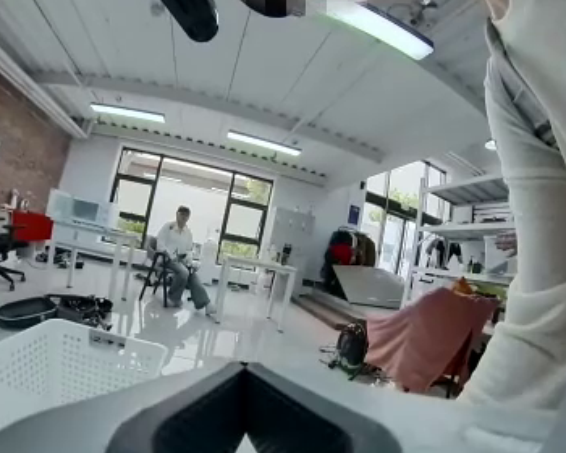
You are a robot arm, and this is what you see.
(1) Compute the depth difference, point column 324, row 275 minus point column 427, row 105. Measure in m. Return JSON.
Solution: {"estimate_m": 3.01}
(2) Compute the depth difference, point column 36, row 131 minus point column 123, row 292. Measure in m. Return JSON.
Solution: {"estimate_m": 0.41}
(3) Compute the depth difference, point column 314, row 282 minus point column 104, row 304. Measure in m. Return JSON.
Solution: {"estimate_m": 3.88}
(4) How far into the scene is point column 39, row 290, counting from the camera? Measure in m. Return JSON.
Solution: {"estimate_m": 1.73}
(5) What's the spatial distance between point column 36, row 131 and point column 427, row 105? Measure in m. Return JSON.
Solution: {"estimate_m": 5.91}
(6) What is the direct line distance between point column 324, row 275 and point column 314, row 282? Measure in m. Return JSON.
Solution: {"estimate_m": 0.27}
